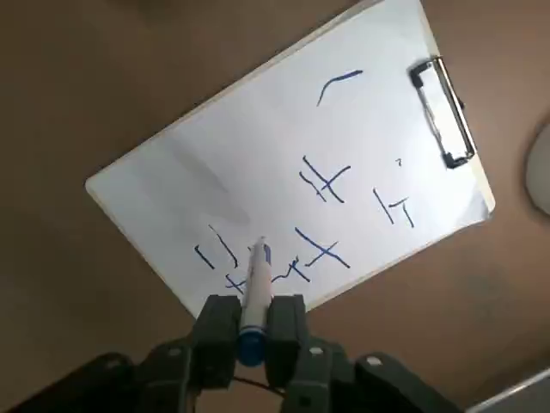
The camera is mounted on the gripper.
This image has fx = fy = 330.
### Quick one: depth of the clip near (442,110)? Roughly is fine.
~28 cm.

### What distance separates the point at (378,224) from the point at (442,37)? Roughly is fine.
~16 cm.

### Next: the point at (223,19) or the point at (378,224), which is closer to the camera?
The point at (223,19).

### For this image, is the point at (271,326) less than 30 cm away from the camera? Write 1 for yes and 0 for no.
1

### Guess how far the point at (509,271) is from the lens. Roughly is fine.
~34 cm.

